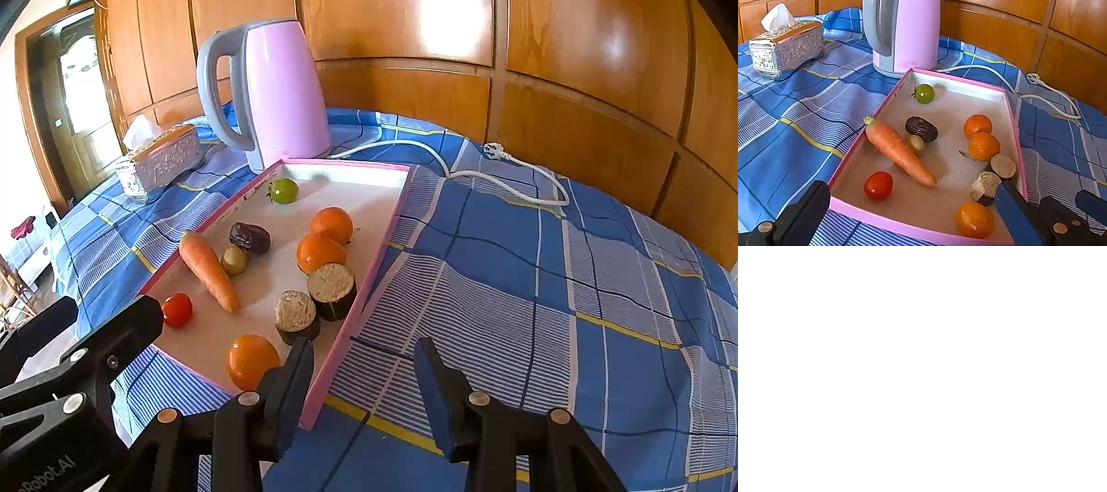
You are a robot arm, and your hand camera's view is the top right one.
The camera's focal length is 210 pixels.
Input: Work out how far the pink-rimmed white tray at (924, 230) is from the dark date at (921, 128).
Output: I get 12.8 centimetres.
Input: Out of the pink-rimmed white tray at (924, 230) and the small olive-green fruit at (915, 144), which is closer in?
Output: The pink-rimmed white tray is closer to the camera.
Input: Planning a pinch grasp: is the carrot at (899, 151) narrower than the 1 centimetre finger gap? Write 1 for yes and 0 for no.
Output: 0
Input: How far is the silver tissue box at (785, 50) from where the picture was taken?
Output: Approximately 37.0 centimetres.
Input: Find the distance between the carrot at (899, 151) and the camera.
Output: Roughly 21.8 centimetres.
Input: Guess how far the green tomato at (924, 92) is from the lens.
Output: Roughly 32.8 centimetres from the viewpoint.
